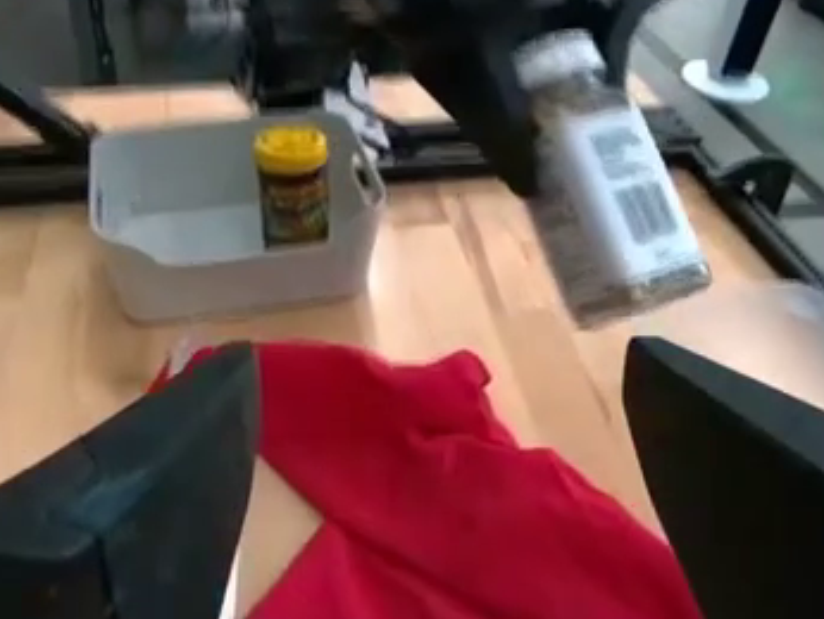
To push the yellow jar off the farther of the photo's left and right edges, which side of it do I poke, left or right?
A. left
B. right
Answer: A. left
Suppose the lens faces south horizontally: is the yellow jar more to the east or west of the image centre?
A. east
B. west
Answer: A. east
Is the claim 'the yellow jar is nearer the camera than the white cap at (563, 55)' true?
A. yes
B. no
Answer: B. no
